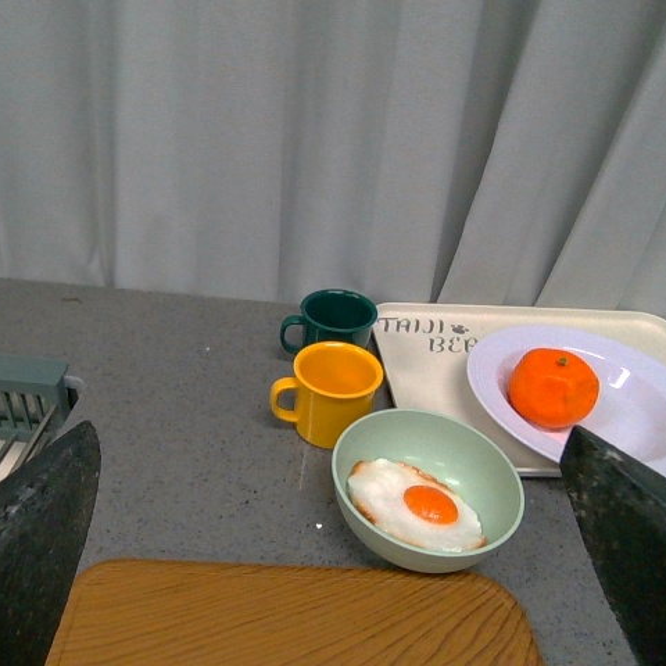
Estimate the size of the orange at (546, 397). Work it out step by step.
Real span ≈ 7.5 cm
Endpoints: (530, 422), (575, 355)
Span in pixels = √((575 - 530)² + (422 - 355)²) = 81 px
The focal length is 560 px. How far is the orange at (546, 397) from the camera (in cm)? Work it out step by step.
Distance = focal length × real span / span in pixels = 560 × 7.5 / 81 = 51.9 cm
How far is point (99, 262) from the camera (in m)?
0.702
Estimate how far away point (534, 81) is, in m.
0.526
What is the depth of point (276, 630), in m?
0.335
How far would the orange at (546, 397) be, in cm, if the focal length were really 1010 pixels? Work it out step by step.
Distance = focal length × real span / span in pixels = 1010 × 7.5 / 81 = 93.5 cm
